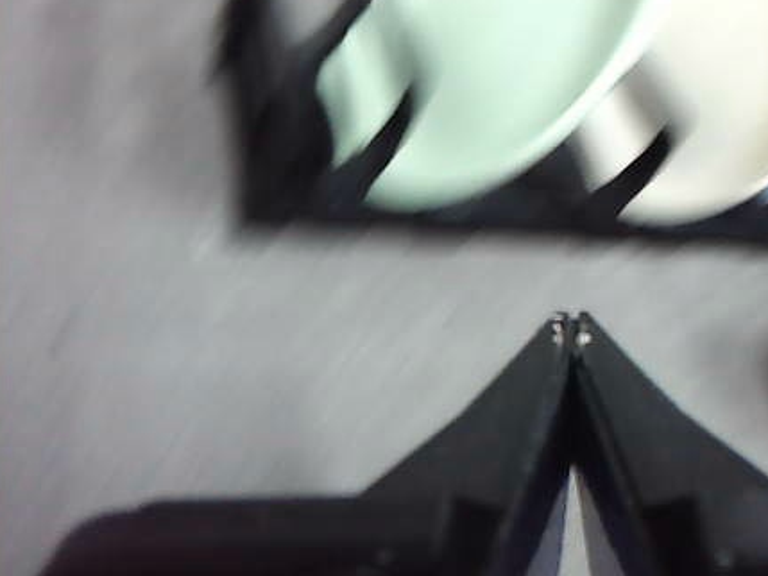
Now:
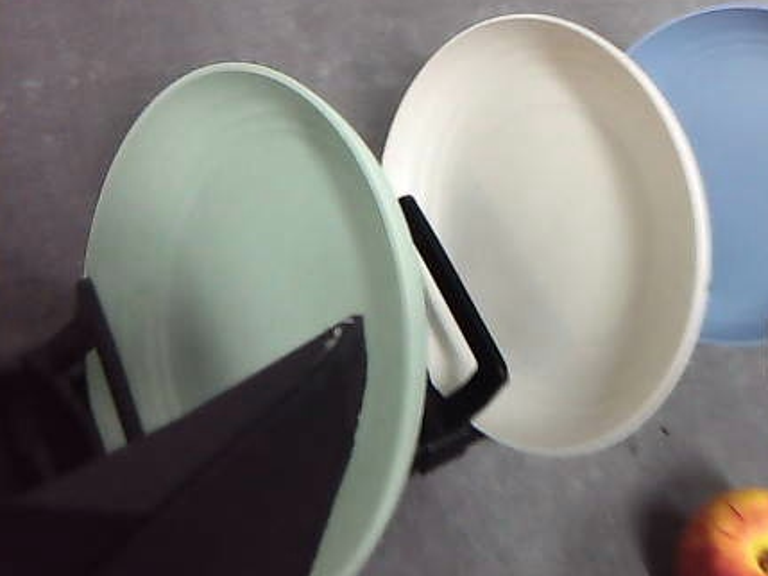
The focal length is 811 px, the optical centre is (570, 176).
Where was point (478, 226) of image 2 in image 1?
[659, 36]
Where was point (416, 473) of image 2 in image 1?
[570, 245]
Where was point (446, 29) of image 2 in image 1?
hidden
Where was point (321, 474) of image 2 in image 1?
on the gripper
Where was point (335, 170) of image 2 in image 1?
out of view
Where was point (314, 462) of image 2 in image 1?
on the gripper
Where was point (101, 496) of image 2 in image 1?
on the gripper
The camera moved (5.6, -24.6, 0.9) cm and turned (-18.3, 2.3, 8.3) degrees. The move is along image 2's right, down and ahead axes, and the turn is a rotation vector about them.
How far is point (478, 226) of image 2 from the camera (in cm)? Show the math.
In image 1: (659, 36)
Lens distortion: small
With the camera's turn undone = (659, 36) rotated by (18.3, -2.3, -8.3) degrees = (591, -266)
Parallax in y = -266 − 226 = -492 px
Pixels from centre = -266 − 176 = -442 px
Depth = (focal length × move down − pixels from centre × move ahead) ÷ parallax = (811 × (-24.6) − (-442) × 0.9) ÷ (-492) = (-19950.6 − (-397.8)) ÷ (-492) = -19552.8 ÷ (-492) = 39.7 cm
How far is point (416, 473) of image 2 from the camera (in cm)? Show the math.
In image 1: (570, 245)
Lens distortion: small
With the camera's turn undone = (570, 245) rotated by (18.3, -2.3, -8.3) degrees = (528, -15)
Parallax in y = -15 − 473 = -488 px
Pixels from centre = -15 − 176 = -191 px
Depth = (focal length × move down − pixels from centre × move ahead) ÷ parallax = (811 × (-24.6) − (-191) × 0.9) ÷ (-488) = (-19950.6 − (-171.9)) ÷ (-488) = -19778.7 ÷ (-488) = 40.5 cm
